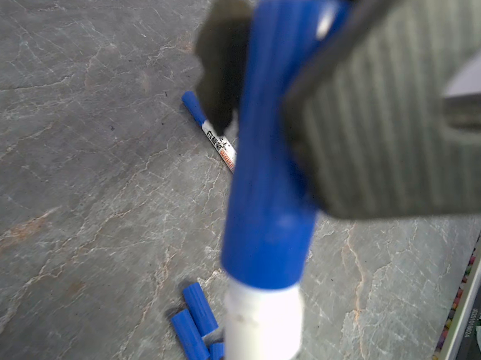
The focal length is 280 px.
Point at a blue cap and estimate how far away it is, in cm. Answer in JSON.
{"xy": [193, 294], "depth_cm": 20.0}
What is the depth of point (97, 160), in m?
0.22
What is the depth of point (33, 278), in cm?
17.7
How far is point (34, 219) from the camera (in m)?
0.19
